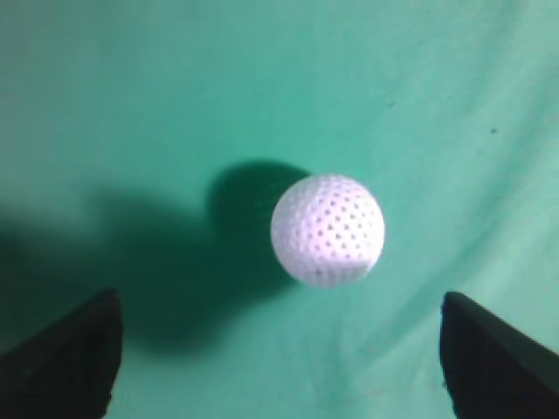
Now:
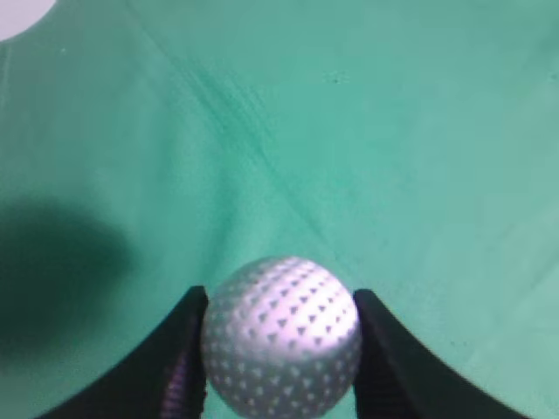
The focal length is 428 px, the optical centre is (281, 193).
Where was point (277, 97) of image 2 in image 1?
out of view
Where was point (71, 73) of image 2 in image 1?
out of view
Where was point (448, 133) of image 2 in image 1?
out of view
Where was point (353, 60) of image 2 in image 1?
out of view
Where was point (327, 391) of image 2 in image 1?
moved
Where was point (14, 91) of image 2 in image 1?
out of view
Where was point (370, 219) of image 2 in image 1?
out of view
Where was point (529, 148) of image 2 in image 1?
out of view
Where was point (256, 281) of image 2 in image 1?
moved
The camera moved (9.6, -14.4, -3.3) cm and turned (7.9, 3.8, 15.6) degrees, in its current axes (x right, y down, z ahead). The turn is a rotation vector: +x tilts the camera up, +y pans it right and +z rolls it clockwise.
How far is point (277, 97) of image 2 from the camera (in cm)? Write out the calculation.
Match in image 1: out of view, so can't triangulate
Depth by eye ≈ 26.4 cm
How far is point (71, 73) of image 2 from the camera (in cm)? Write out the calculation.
Match in image 1: out of view, so can't triangulate
Depth by eye ≈ 26.5 cm
